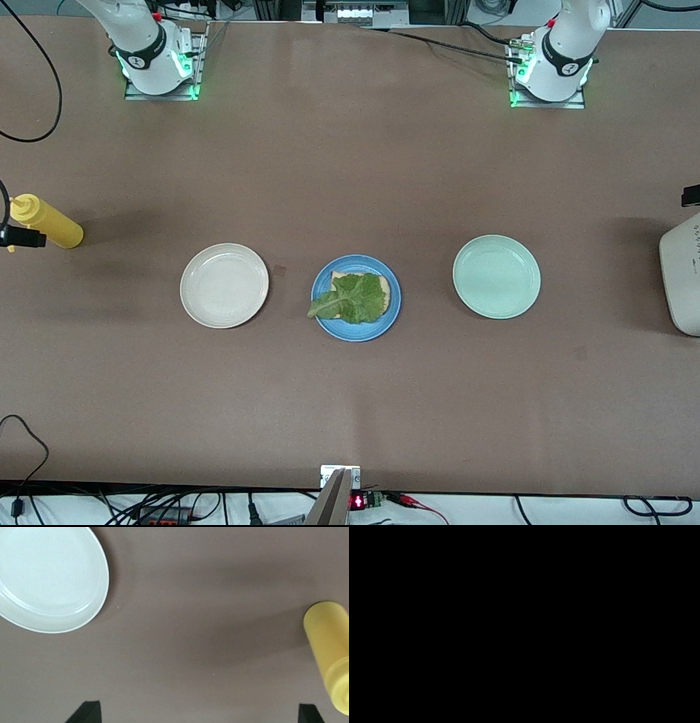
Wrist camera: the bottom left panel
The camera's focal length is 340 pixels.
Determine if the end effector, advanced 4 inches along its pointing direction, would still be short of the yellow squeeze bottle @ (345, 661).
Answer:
Yes.
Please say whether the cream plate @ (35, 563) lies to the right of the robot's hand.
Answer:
No.
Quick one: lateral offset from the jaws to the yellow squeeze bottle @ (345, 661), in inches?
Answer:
Maybe 5.4 inches right.
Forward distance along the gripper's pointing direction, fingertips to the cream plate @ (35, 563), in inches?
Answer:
Approx. 12.4 inches.
